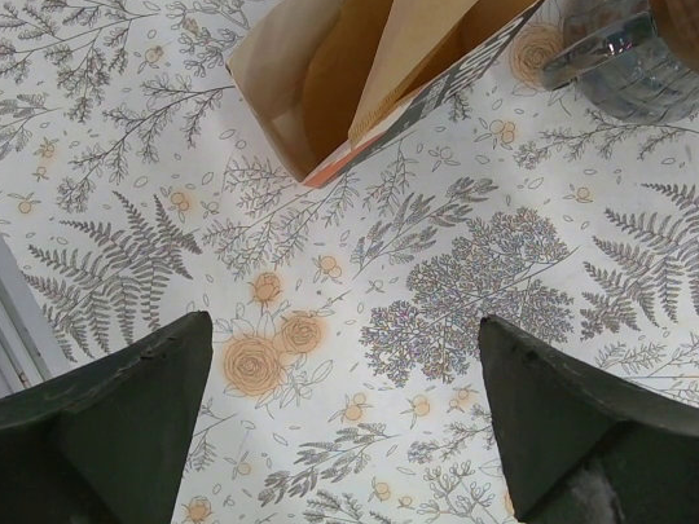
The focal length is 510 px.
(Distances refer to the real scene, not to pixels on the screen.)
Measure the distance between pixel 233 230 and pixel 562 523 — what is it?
11.14 inches

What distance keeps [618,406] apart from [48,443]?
0.085 metres

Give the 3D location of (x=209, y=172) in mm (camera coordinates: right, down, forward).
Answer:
(-94, -59, 335)

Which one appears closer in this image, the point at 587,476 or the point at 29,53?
the point at 587,476

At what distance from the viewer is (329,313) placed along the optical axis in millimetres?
345

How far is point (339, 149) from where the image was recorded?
20.5 centimetres

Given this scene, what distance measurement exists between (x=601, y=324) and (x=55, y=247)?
0.377m

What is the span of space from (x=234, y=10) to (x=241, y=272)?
170 mm

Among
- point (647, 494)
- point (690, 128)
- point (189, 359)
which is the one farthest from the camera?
point (690, 128)

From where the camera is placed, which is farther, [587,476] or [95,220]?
[95,220]

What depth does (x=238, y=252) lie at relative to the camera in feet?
1.120

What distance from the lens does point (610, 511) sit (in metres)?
0.074

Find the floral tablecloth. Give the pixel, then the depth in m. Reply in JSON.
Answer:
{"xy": [128, 139], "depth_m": 0.334}

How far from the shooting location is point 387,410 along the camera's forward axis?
1.157 ft

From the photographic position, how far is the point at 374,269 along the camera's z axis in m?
0.341

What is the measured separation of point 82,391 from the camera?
8.6cm

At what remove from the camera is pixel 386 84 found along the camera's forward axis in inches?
7.12

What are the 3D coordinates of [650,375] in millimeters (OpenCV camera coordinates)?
(208, 79, 346)
